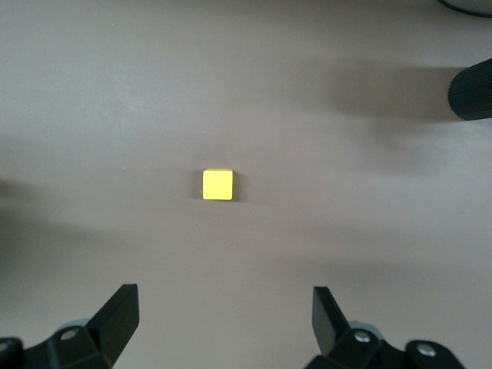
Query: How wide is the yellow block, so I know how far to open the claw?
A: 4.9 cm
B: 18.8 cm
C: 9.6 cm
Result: A: 4.9 cm
